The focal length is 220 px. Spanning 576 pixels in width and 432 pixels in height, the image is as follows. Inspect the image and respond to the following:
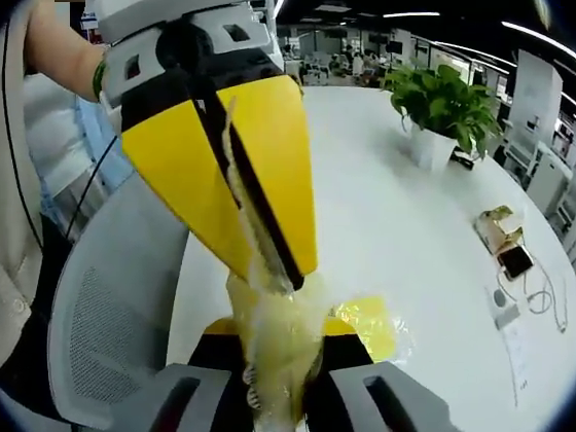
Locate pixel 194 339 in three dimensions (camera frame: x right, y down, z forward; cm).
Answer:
(-13.8, 18.6, 26.4)

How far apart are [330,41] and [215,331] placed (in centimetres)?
611.5

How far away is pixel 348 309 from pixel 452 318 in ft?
0.653

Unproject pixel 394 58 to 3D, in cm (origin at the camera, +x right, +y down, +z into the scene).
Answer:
(275.9, -403.5, 394.9)

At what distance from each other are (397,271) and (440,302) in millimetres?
102

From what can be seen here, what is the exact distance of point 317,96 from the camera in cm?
122.9

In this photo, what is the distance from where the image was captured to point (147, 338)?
26.0 cm

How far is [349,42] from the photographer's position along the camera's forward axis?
402.9cm

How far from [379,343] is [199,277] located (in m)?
0.301

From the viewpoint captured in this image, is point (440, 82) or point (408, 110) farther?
point (408, 110)

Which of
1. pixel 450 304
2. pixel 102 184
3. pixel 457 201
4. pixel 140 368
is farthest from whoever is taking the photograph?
pixel 102 184

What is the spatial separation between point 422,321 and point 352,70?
19.760 ft

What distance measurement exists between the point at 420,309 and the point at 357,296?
11.1 centimetres

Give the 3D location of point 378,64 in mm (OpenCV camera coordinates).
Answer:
(2361, -3921, 4242)

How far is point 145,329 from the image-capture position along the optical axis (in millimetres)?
265

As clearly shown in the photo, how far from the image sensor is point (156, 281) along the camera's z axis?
330mm

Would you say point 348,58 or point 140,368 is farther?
point 348,58

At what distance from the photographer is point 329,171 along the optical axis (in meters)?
0.559

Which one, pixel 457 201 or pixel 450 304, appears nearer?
pixel 450 304

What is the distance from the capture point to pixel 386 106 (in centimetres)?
107.0

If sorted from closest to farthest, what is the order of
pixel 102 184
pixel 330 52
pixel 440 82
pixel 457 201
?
pixel 440 82
pixel 457 201
pixel 102 184
pixel 330 52

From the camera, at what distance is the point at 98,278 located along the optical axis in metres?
0.225

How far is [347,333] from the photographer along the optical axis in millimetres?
80
